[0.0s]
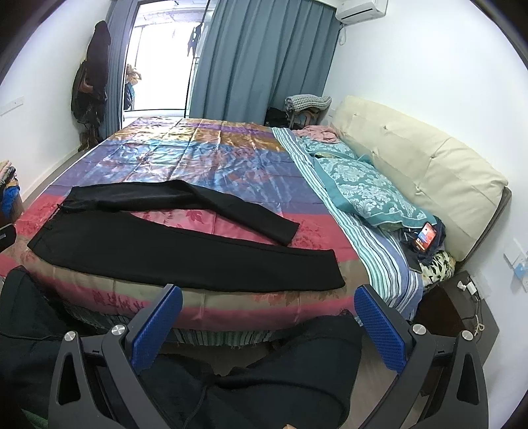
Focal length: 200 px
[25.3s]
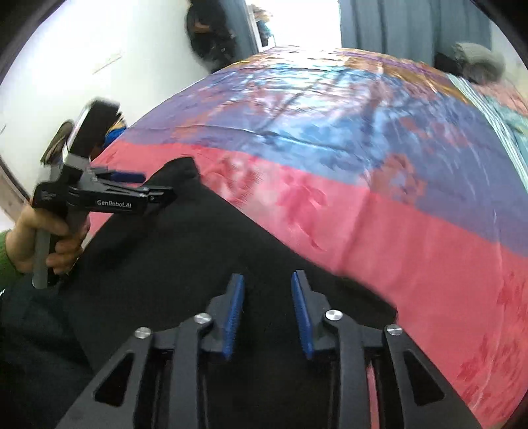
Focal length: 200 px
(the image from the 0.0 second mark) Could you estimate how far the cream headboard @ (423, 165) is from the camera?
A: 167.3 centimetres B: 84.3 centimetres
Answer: B
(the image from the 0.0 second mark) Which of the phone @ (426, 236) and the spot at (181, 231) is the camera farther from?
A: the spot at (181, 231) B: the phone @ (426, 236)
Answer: B
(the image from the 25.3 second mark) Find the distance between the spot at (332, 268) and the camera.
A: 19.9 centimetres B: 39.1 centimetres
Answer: A
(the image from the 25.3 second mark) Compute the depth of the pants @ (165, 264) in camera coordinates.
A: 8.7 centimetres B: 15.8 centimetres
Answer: B
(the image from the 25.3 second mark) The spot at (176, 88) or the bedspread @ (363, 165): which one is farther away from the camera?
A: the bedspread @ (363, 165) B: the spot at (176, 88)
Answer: B
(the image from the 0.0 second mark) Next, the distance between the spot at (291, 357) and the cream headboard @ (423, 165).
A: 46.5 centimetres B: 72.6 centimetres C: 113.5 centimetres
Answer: C
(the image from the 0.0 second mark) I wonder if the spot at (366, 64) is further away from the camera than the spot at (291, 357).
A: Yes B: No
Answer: A
